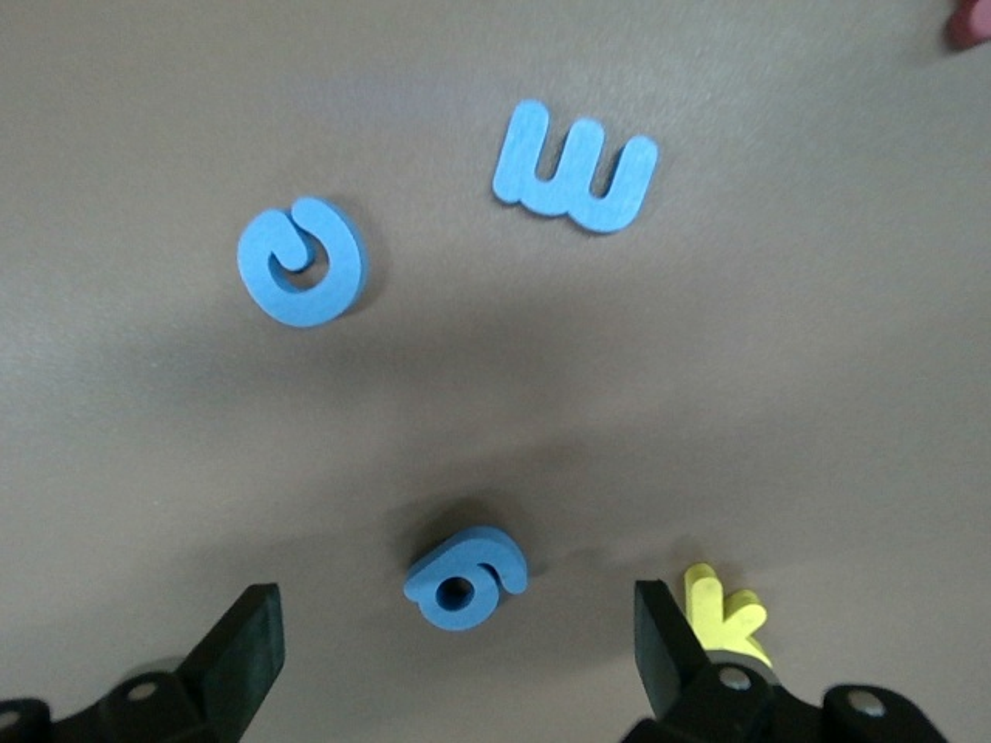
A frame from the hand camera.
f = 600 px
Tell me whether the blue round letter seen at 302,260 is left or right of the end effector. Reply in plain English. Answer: Horizontally, the blue round letter seen at 302,260 is offset from the gripper to the left.
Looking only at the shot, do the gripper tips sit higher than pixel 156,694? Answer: Yes.
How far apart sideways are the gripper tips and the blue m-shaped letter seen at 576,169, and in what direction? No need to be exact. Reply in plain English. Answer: Compared with the fingertips, the blue m-shaped letter seen at 576,169 sits off to the side by 3 centimeters right.
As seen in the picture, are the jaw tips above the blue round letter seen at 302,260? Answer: No.
